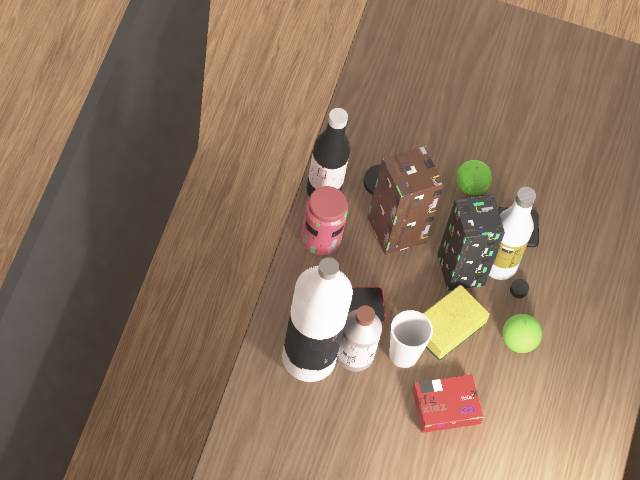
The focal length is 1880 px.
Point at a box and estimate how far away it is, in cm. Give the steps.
Position in the image: (447, 403)
Edges: (417, 408), (478, 398)
Size in the image = √((478 - 417)² + (408 - 398)²) = 62 px
True size ≈ 10.1 cm
Distance from the camera = focal length × true size / size in the image = 1880 × 10.1 / 62 = 306.3 cm
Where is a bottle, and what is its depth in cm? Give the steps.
Position in the image: (330, 154)
Edges: (313, 150), (348, 157)
Size in the image = √((348 - 313)² + (157 - 150)²) = 36 px
True size ≈ 5.9 cm
Distance from the camera = focal length × true size / size in the image = 1880 × 5.9 / 36 = 308.1 cm
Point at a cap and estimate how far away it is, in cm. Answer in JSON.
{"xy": [519, 288], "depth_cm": 315.1}
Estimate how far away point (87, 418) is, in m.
3.862
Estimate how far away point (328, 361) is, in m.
2.995
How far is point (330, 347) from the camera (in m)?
2.947
